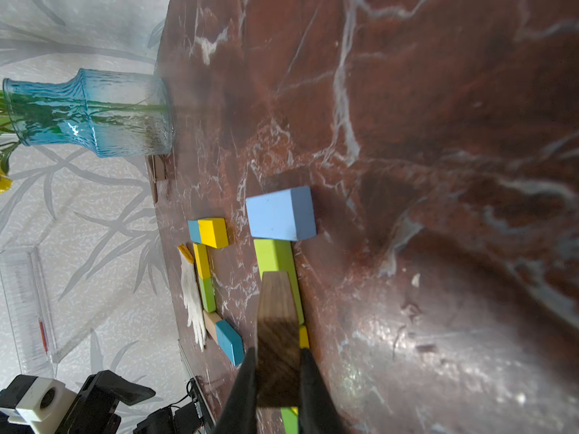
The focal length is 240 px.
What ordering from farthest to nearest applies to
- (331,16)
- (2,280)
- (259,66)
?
(2,280) → (259,66) → (331,16)

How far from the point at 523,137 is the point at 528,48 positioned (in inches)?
0.84

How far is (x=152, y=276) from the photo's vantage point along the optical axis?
84.1cm

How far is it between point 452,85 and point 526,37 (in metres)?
0.02

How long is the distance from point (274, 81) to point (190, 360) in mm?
786

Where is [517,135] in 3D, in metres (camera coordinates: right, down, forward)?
(0.064, -0.022, 0.073)

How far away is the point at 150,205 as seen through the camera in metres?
0.83

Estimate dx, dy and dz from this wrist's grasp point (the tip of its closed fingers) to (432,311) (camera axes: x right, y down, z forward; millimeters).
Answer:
(62, -16, 6)

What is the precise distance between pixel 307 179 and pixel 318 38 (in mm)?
67

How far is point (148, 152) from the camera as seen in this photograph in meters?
0.41

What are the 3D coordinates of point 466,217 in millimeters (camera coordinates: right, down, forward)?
(60, 0, 86)

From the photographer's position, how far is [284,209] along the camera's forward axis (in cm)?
14.7

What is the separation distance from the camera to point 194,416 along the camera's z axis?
62.0cm

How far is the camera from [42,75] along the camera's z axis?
46.7 cm

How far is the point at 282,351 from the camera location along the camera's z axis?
0.08m

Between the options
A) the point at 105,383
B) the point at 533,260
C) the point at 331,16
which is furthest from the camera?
the point at 105,383

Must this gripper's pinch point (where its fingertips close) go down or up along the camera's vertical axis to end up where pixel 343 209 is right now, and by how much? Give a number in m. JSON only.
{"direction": "up", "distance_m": 0.055}

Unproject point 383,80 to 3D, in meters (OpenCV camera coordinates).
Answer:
(0.038, -0.051, 0.101)

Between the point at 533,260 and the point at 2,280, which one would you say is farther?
the point at 2,280

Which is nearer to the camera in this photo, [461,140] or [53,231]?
[461,140]

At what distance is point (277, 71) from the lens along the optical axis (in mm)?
154

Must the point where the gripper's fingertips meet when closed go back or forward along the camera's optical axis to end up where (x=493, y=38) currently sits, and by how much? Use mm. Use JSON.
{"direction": "back", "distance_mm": 22}

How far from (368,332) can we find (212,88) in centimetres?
23.9

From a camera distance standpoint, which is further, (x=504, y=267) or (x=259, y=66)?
(x=259, y=66)

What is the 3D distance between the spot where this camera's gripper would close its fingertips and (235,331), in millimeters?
241

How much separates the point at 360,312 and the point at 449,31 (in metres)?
0.12

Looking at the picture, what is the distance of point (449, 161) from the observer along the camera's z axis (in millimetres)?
87
